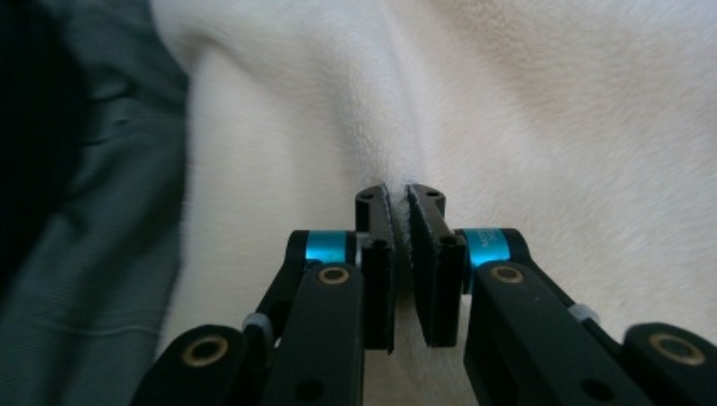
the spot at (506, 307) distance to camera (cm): 6.0
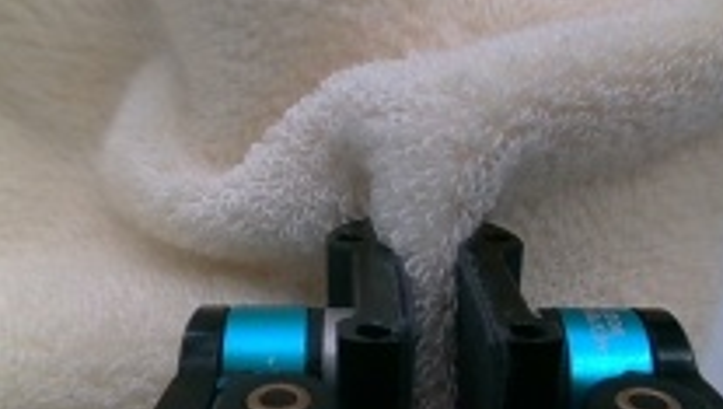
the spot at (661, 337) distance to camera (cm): 8.2
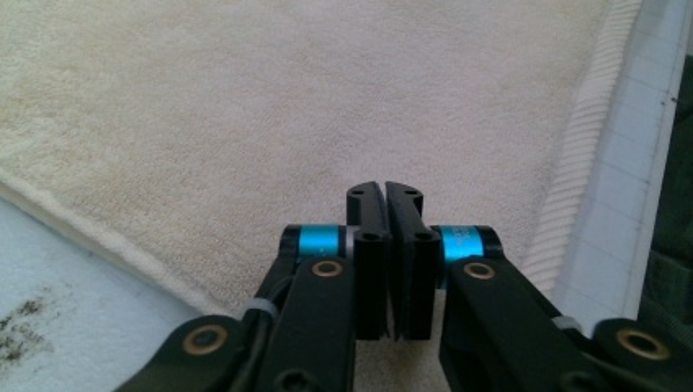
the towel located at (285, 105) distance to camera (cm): 15.4
